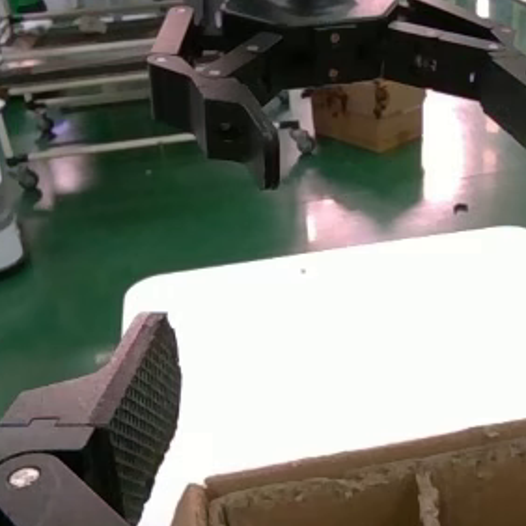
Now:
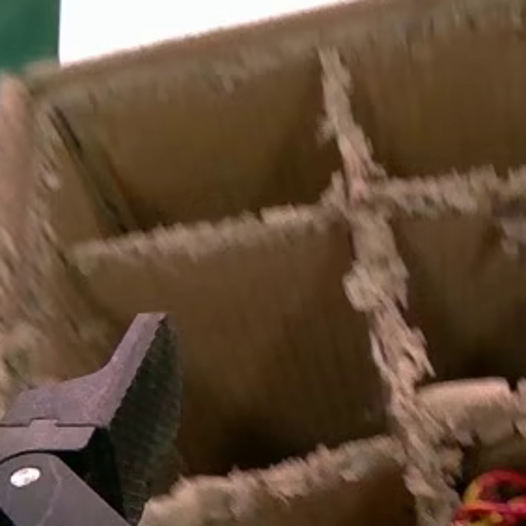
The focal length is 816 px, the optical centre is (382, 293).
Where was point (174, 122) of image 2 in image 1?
[302, 516]
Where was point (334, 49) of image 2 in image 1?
[427, 473]
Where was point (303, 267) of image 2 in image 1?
out of view
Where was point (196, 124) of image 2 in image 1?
[318, 518]
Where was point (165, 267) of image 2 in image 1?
out of view
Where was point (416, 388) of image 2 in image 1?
out of view
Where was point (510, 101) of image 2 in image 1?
out of view
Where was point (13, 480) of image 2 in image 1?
on the gripper
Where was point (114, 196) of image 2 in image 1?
out of view
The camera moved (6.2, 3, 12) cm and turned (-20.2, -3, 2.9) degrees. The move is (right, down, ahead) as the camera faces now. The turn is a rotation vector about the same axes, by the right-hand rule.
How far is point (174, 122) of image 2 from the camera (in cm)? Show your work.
Same point in image 1: (302, 516)
Lens distortion: small
Without the rotation = (302, 516) rotated by (20.2, 3, -2.9) degrees = (351, 225)
Shift in x = 351 − 174 = 177 px
Pixels from centre = 351 − 382 = -31 px
Depth = (focal length × move right − pixels from centre × move ahead) ÷ shift = (816 × 6.2 − (-31) × 12) ÷ 177 = (5059.2 − (-372)) ÷ 177 = 5431.2 ÷ 177 = 30.7 cm
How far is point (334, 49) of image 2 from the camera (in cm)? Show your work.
Same point in image 1: (427, 473)
Lens distortion: small
Without the rotation = (427, 473) rotated by (20.2, 3, -2.9) degrees = (471, 178)
Shift in x = 471 − 334 = 137 px
Pixels from centre = 471 − 382 = 89 px
Depth = (focal length × move right − pixels from centre × move ahead) ÷ shift = (816 × 6.2 − 89 × 12) ÷ 137 = (5059.2 − 1068) ÷ 137 = 3991.2 ÷ 137 = 29.1 cm
